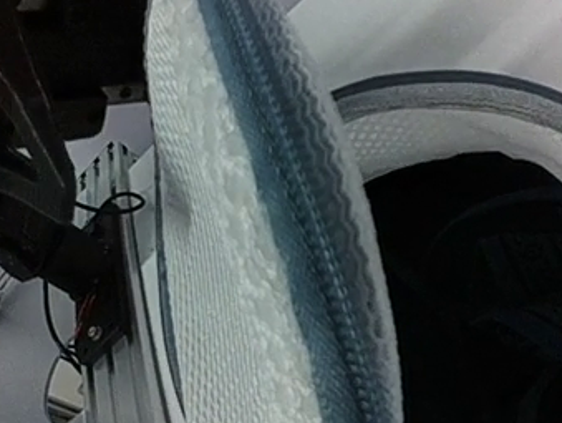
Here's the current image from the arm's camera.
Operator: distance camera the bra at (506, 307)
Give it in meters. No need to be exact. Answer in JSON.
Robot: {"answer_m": 0.17}
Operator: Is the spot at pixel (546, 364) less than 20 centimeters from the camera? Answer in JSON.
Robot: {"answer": true}
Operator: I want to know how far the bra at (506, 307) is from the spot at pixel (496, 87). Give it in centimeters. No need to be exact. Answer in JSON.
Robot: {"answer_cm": 7}
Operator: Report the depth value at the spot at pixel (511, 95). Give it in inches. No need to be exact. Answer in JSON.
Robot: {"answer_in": 6}
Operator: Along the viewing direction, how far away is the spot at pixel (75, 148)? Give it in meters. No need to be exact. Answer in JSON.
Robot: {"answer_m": 0.70}
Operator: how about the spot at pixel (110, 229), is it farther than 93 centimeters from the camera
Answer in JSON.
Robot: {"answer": false}
